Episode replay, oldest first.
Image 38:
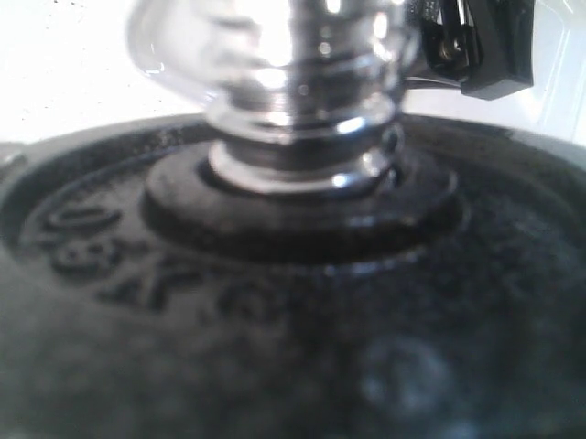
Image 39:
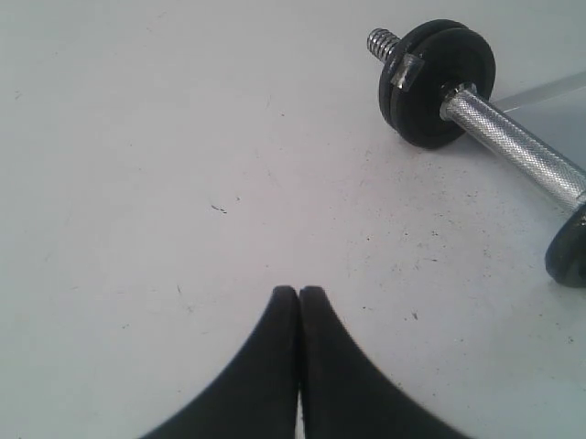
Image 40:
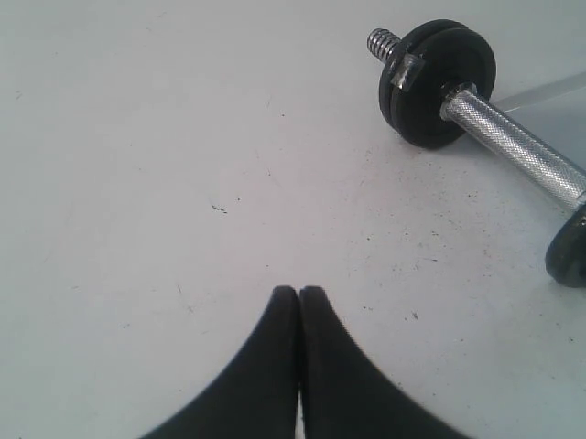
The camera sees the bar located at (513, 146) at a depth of 296 mm.
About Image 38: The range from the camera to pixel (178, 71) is 242 mm.
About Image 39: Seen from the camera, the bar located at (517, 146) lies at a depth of 294 mm.
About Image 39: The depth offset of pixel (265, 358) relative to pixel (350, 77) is -368 mm.
